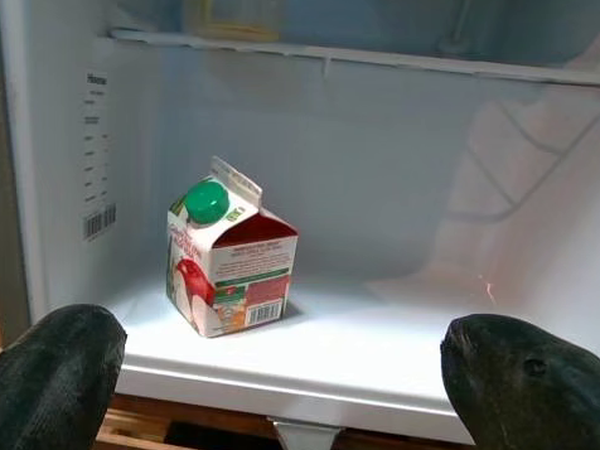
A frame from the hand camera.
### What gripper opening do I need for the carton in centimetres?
Around 9.2 centimetres

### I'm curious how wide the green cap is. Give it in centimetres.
Around 2.9 centimetres

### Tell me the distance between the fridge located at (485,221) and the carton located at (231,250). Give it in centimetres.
Around 25.6 centimetres

